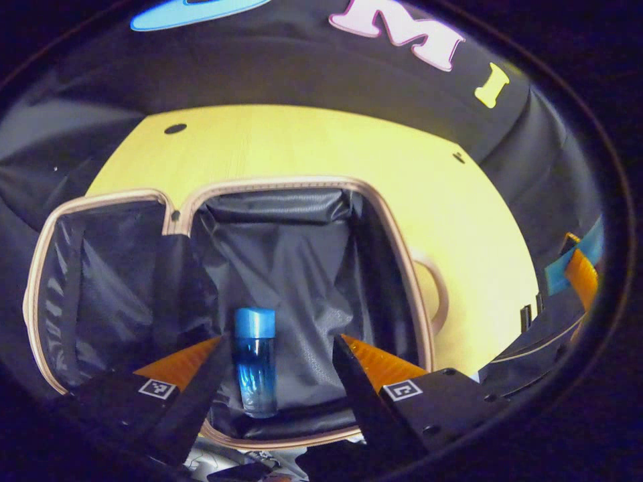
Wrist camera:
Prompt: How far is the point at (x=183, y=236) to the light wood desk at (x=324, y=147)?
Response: 0.307 m

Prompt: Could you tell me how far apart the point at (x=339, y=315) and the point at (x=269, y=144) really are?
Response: 0.329 m

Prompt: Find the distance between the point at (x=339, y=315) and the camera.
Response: 0.223 m

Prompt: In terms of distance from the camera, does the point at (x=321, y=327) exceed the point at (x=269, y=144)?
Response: nope

